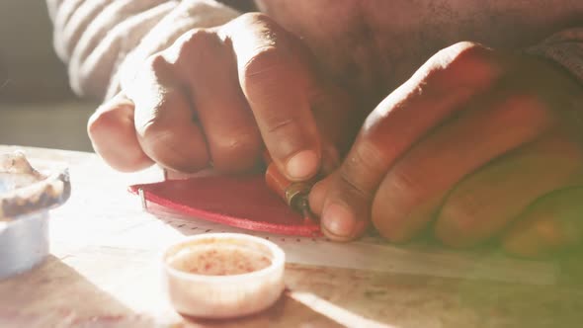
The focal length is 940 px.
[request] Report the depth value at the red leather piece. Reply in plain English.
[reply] Depth: 442mm.
